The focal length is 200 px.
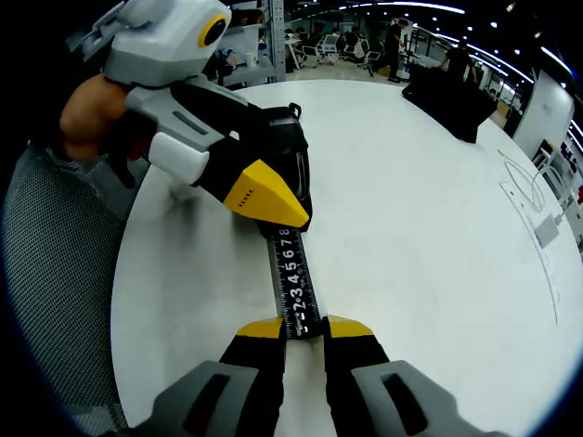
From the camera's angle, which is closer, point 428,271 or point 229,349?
point 229,349

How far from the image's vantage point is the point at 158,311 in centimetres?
12.4

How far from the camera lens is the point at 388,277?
0.134 meters

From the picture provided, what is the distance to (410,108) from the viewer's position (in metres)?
0.340

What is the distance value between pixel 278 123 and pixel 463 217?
218 mm

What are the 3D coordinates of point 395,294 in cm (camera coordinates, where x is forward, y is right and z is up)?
(12.6, 7.8, -5.7)

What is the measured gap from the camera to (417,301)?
12.0 centimetres

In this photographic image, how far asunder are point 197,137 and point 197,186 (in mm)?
28

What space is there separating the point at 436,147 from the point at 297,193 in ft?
0.900

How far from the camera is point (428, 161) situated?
0.714 feet

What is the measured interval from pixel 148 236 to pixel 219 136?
5.76 inches

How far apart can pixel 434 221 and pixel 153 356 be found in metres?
0.285

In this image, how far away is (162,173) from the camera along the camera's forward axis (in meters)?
0.230

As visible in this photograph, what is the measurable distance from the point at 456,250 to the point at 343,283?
0.123 metres

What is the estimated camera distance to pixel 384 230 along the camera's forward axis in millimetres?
159

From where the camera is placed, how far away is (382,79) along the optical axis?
9.880 feet

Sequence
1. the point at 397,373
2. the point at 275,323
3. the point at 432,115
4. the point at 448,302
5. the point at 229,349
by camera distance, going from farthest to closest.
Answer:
the point at 432,115 → the point at 448,302 → the point at 275,323 → the point at 229,349 → the point at 397,373

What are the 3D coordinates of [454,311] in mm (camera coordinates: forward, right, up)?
(108, 135, -76)

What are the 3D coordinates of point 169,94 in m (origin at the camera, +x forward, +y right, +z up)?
(0.094, -0.083, 0.085)

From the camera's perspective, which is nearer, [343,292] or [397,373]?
[397,373]

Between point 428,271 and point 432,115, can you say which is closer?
point 428,271

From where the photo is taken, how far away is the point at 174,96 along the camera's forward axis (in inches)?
3.83

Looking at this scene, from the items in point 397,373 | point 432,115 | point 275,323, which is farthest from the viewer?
point 432,115
